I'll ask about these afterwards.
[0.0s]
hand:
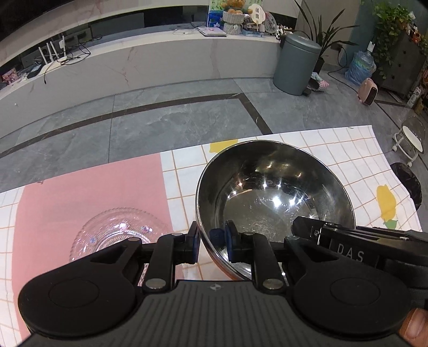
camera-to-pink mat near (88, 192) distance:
27.2 cm
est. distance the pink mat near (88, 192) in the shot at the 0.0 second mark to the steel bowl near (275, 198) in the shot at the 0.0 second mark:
27.4 cm
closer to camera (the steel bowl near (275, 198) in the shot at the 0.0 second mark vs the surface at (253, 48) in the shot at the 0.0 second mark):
the steel bowl near (275, 198) in the shot at the 0.0 second mark
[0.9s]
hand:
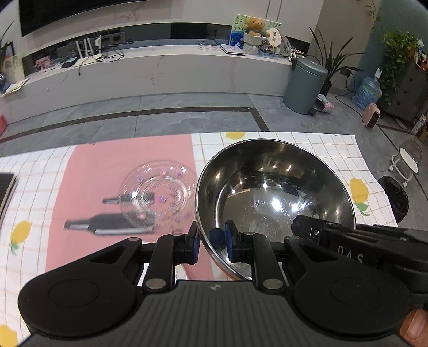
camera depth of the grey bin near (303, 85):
123.6 cm
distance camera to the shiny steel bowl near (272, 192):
19.1 cm
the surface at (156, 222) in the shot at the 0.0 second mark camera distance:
25.7 cm
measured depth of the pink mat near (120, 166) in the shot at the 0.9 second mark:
38.6 cm
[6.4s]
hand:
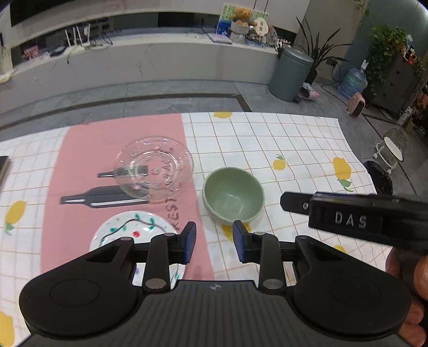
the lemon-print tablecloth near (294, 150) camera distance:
47.9 cm
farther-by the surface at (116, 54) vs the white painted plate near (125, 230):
73.2 cm
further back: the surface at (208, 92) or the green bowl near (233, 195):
the surface at (208, 92)
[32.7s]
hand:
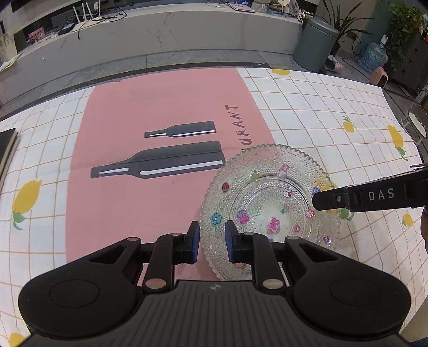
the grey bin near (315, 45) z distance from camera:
105.5 cm
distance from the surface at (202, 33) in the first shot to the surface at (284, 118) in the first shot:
77.3 cm
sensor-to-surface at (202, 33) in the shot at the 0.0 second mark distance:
104.8 cm
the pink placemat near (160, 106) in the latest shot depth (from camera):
29.8 cm
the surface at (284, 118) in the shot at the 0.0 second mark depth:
108.2 cm
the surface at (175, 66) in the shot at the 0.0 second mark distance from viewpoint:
109.9 cm
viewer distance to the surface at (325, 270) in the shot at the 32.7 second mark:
6.0 cm
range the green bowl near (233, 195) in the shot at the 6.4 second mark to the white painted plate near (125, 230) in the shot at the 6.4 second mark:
19.3 cm
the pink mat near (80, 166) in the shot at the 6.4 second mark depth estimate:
34.1 cm
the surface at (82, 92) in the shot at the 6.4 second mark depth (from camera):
111.1 cm
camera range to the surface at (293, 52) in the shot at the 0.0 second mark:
102.0 cm
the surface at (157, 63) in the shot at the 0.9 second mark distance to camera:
112.6 cm
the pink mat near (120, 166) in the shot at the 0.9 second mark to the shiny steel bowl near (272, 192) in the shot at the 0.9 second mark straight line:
32.3 cm
